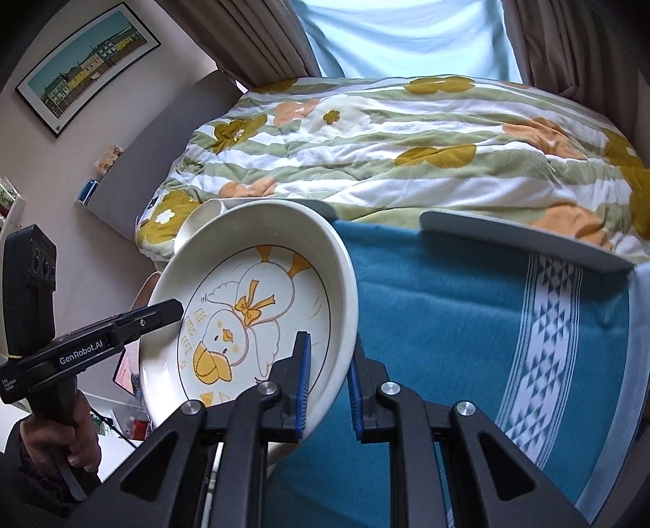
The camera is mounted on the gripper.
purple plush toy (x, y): purple plush toy not visible
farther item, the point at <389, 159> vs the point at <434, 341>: point at <389, 159>
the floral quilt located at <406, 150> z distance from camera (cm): 57.8
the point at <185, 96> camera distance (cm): 89.4
